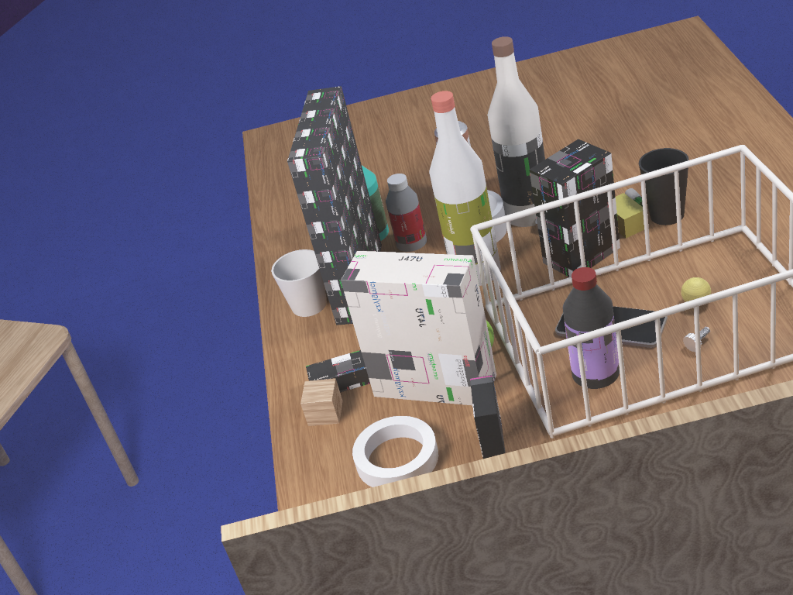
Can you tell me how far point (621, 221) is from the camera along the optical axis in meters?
1.713

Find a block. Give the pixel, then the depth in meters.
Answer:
(629,216), 1.705 meters

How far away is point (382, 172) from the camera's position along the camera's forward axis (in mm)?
2008

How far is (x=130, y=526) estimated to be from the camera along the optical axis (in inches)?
100.52

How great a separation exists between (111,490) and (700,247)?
1.570 metres

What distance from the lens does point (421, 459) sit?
141.5 cm

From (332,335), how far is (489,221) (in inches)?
11.59

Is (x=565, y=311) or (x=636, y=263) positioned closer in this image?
(x=565, y=311)

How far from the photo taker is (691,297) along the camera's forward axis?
155.0cm

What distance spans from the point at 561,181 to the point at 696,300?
0.977ft

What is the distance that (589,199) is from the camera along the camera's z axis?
1.617m

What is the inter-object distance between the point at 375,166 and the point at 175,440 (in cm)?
104.6

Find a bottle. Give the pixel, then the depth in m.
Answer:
[514, 134], 1.693 m

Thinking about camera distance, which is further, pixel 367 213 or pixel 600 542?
pixel 367 213

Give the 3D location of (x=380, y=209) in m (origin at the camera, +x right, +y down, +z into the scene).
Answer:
(-0.025, -0.140, 1.822)

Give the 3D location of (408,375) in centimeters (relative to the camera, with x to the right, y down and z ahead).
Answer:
(1.6, 10.3, 150.7)

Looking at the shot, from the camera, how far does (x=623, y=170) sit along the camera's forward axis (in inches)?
73.40

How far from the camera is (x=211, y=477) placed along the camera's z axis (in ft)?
8.606
